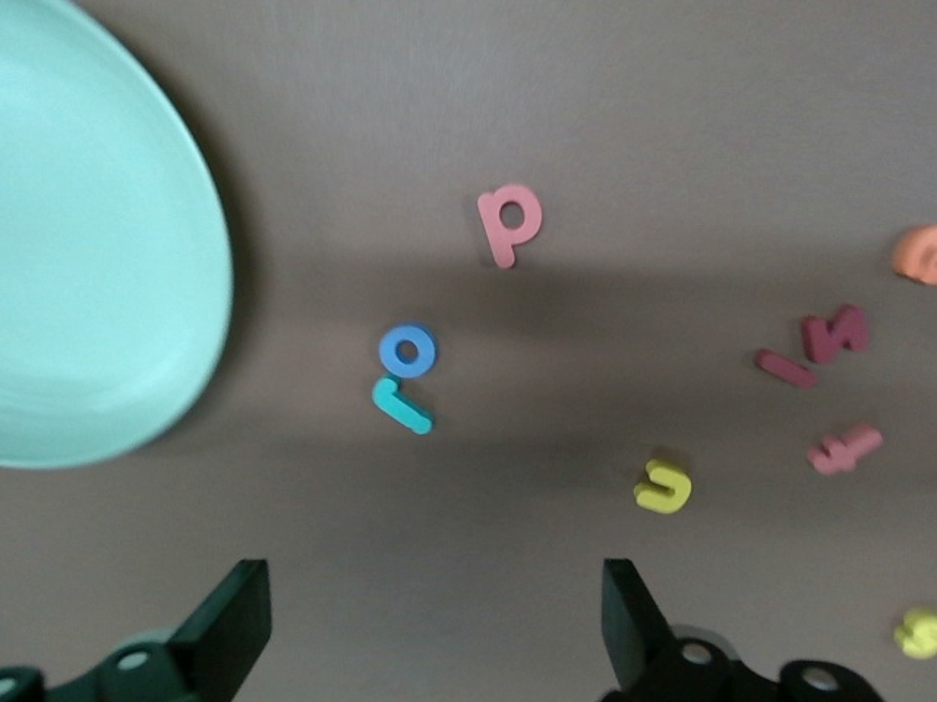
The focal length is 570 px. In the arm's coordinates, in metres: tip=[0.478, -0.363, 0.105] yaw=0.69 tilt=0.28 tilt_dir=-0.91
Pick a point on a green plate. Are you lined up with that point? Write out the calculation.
Green plate: at (114, 255)
Spot straight below the gripper: (452, 401)
Offset right in the picture ≈ -0.142 m
Offset up in the picture ≈ 0.074 m
Picture right, in the arm's axes = (cos(yaw), sin(yaw)) = (cos(0.69), sin(0.69)) = (0.771, 0.637)
Picture up, in the arm's axes = (-sin(yaw), cos(yaw)) = (-0.637, 0.771)
Move = offset right * picture right + offset up * picture up = -0.142 * (0.771, 0.637) + 0.074 * (-0.637, 0.771) = (-0.157, -0.033) m
Target = tip + move = (0.478, -0.363) + (-0.157, -0.033) = (0.321, -0.396) m
Distance to move = sqrt((-0.157)^2 + (-0.033)^2) = 0.160 m
Lined up (within 0.02 m)? 0.160 >= 0.02, so no
